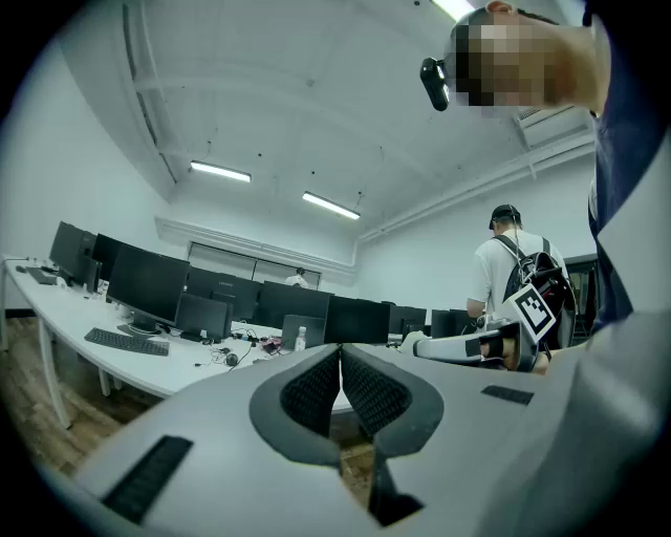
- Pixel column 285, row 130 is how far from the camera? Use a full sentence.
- Measured from the camera, pixel column 285, row 130 is 6.4 feet away.
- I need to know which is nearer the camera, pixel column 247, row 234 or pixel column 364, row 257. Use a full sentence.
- Between pixel column 364, row 257 and pixel column 247, row 234, the nearer to the camera turns out to be pixel column 247, row 234.
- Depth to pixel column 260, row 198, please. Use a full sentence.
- Pixel column 260, row 198 sits 11.6 feet from the camera.
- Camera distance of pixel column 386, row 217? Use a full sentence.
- Seen from the camera, pixel column 386, row 217 lies at a depth of 12.3 feet.
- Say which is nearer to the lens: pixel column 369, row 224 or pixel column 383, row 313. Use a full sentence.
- Weighing pixel column 369, row 224 against pixel column 383, row 313 for camera distance, the nearer is pixel column 383, row 313.
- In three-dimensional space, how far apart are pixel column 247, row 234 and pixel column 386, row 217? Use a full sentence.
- The distance from pixel column 247, row 234 to pixel column 386, row 217 is 10.9 feet.
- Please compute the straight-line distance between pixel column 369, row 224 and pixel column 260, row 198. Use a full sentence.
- The actual distance between pixel column 369, row 224 and pixel column 260, row 198 is close to 9.5 feet.
